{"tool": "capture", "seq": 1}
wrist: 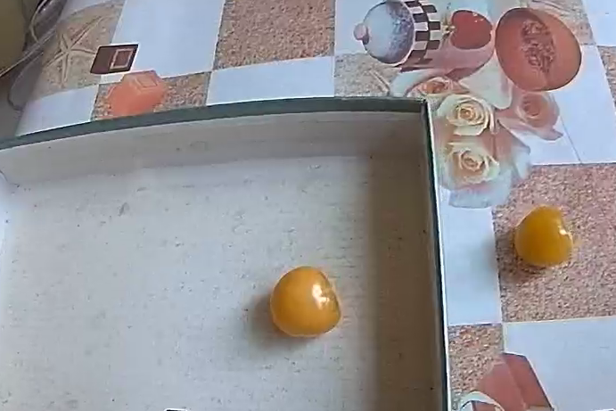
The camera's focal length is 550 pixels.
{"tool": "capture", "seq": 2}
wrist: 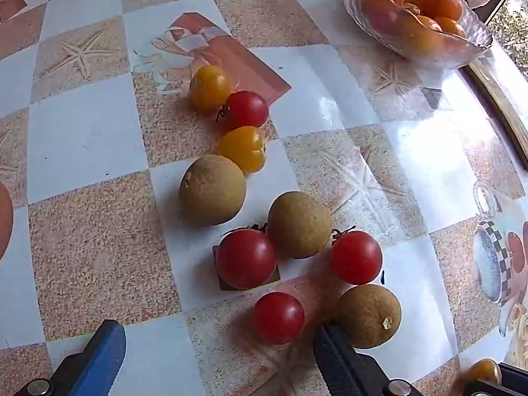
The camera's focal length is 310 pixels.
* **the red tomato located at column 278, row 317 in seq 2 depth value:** 108 mm
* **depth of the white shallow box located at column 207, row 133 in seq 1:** 209 mm
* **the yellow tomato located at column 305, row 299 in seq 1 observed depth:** 183 mm
